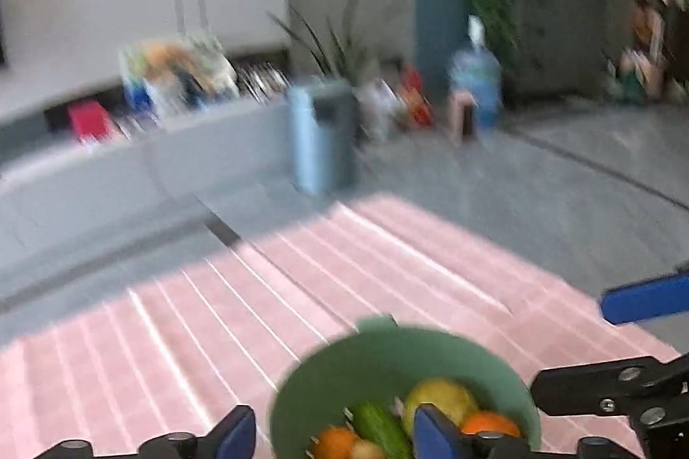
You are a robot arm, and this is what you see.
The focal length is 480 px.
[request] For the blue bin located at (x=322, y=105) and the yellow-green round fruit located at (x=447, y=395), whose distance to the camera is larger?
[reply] The blue bin lies farther out.
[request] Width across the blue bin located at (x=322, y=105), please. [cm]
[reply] About 23.0cm across.
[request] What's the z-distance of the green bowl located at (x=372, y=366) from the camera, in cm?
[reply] Close to 41.4cm.
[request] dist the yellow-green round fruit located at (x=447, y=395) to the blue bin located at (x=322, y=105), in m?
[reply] 1.379m
